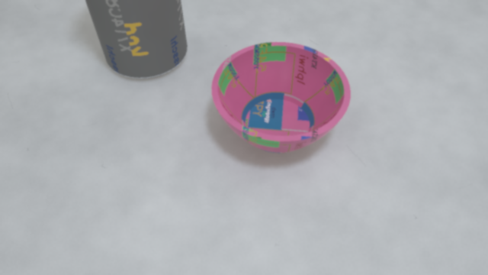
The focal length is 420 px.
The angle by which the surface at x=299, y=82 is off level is 60°.
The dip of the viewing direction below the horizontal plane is 52°.
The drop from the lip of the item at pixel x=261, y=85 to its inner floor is 35 mm.
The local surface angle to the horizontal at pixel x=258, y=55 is 71°.
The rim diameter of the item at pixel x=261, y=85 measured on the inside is 80 mm.
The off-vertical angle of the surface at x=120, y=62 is 0°.
